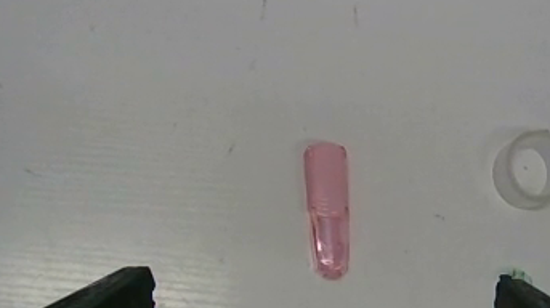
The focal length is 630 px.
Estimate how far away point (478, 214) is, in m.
0.43
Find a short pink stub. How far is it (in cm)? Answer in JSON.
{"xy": [324, 158], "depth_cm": 39.8}
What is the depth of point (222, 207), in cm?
38.5
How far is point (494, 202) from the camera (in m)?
0.43
